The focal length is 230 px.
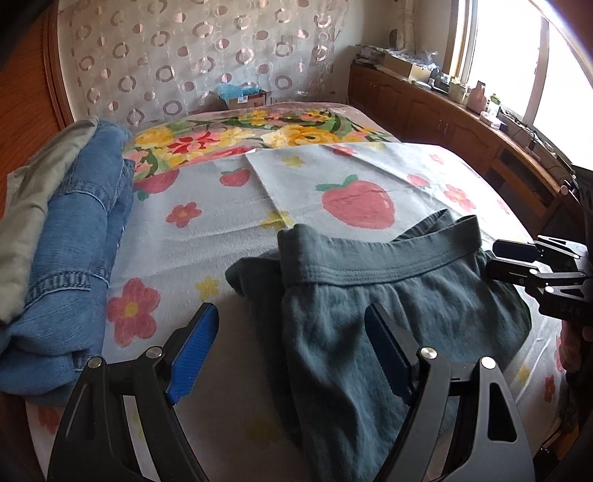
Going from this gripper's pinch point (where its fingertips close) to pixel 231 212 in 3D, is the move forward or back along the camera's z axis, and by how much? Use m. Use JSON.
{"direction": "forward", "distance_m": 0.067}

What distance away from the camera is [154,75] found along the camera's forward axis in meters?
1.068

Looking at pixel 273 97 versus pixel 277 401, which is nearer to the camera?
pixel 277 401

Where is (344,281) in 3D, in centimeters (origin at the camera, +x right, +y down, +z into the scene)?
(2.9, 1.6, 12.1)

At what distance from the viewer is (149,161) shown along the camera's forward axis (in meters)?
0.705

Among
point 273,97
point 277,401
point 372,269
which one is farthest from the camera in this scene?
point 273,97

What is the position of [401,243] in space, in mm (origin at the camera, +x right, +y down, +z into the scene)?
(78, -5, 148)

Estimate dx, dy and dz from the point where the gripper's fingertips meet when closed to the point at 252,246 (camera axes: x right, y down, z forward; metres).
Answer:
(-0.029, -0.038, 0.045)

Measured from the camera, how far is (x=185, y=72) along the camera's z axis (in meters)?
1.162

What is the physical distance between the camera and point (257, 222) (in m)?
0.191

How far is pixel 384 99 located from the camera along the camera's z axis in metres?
1.370

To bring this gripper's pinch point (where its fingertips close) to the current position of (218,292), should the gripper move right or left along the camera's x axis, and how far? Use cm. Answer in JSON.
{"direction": "left", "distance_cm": 4.9}

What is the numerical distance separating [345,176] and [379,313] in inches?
6.99

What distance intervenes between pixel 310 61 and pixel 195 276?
6.444 ft

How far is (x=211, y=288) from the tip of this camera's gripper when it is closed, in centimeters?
5.9

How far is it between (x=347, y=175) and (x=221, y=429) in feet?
0.828

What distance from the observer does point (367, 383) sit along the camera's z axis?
100mm

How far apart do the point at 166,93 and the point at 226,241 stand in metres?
1.784

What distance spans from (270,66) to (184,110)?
74.3 cm

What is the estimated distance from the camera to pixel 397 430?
3.31 inches

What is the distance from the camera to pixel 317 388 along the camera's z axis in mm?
92

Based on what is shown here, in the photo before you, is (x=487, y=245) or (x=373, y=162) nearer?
(x=487, y=245)

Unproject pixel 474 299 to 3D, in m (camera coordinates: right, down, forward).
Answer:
(0.139, 0.037, 0.130)

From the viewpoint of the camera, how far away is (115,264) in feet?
0.517

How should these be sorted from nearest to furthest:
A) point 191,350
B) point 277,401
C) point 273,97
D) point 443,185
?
point 191,350 → point 277,401 → point 443,185 → point 273,97

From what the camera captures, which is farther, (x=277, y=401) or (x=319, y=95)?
(x=319, y=95)

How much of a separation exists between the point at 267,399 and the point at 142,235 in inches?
6.69
